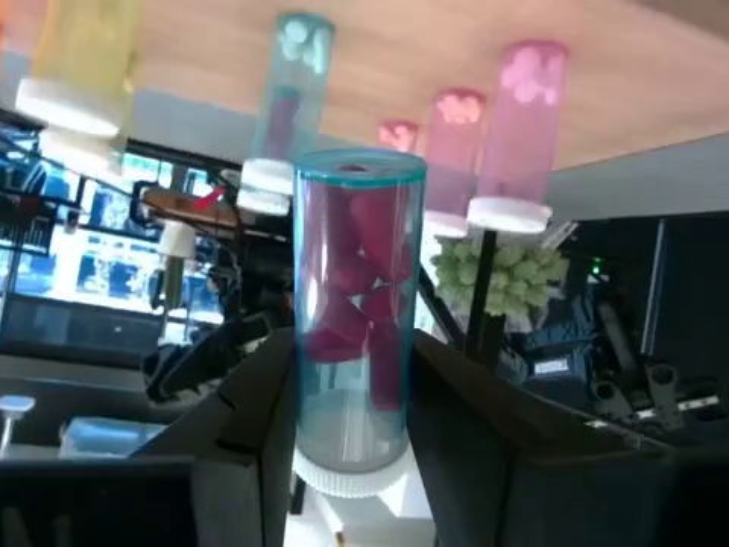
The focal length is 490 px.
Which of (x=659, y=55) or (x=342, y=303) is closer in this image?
(x=342, y=303)

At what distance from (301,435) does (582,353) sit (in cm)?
91.6

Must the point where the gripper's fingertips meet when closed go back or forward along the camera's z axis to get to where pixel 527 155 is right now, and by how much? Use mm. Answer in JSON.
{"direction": "forward", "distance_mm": 61}

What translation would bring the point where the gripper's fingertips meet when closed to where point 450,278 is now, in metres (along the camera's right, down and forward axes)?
(0.103, -0.012, 0.506)

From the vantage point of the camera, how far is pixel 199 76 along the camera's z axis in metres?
0.24

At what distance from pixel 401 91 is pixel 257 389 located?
0.19m

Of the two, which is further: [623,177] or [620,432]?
[620,432]

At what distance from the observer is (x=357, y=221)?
8.2 centimetres

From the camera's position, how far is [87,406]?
4.31 m

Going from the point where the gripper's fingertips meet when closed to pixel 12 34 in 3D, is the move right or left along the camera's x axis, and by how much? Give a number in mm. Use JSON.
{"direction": "left", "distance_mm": 171}

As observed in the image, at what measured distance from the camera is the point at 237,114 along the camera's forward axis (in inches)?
16.07

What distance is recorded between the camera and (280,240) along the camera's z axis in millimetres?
649

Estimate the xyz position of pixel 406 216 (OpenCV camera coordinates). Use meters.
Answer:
(0.007, -0.010, 0.085)

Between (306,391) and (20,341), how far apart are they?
4.90 m

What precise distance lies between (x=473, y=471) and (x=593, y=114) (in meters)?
0.20

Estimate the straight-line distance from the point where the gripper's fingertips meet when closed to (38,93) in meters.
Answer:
0.10

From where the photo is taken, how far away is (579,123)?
235 mm

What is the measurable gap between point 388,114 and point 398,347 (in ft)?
0.64

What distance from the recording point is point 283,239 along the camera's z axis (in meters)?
0.65

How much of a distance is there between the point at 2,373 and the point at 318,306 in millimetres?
4984

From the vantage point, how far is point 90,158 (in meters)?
0.19

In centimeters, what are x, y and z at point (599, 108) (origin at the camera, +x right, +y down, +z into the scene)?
(9.7, -6.9, 21.6)

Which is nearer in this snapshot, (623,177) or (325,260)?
(325,260)

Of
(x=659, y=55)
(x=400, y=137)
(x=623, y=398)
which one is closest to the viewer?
(x=659, y=55)

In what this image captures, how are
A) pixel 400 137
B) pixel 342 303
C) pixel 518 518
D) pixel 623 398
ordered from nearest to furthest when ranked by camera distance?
1. pixel 518 518
2. pixel 342 303
3. pixel 400 137
4. pixel 623 398

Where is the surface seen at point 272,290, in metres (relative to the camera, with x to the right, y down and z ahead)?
(-0.120, 0.023, 0.635)

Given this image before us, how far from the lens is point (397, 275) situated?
87 millimetres
